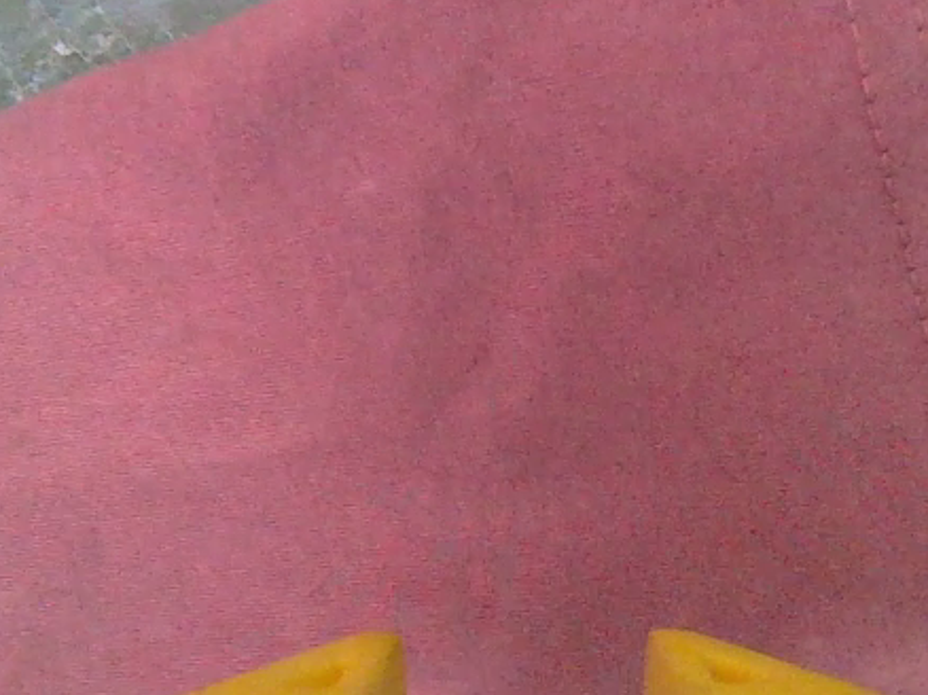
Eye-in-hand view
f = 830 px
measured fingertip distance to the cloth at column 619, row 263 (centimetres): 5.3
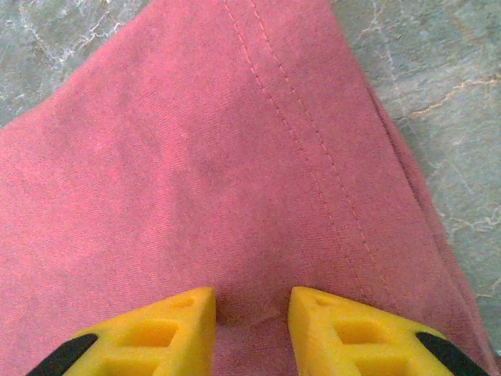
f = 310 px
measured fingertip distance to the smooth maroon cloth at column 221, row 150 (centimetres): 4.7
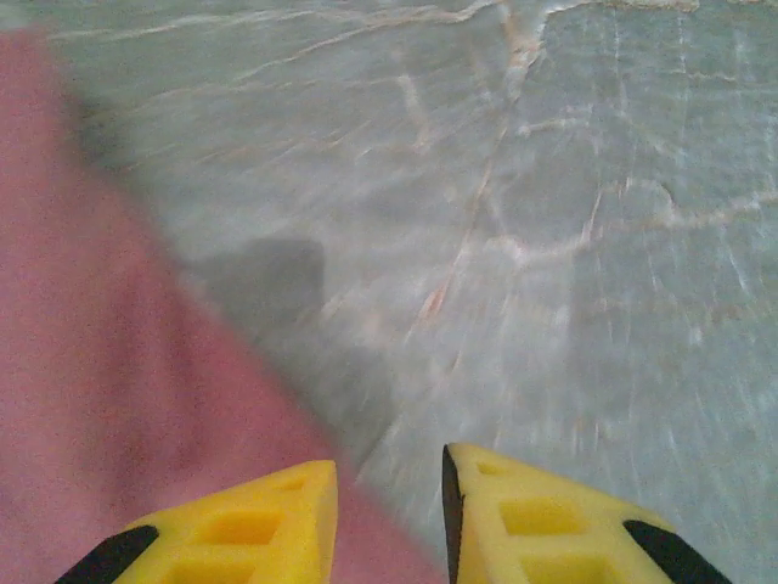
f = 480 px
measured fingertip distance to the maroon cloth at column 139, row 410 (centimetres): 7.0
